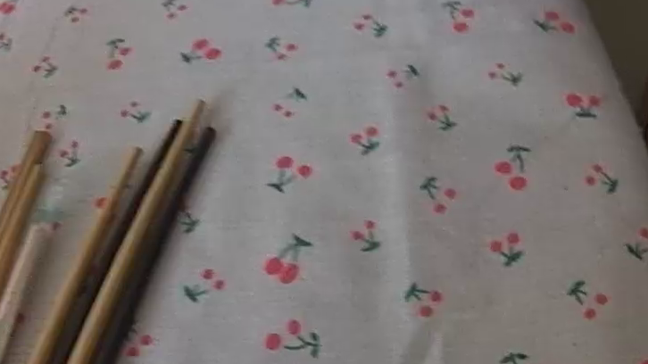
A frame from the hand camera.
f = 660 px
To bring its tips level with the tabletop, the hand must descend 7.0 centimeters.
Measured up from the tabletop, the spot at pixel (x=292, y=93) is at 0.0 centimeters.
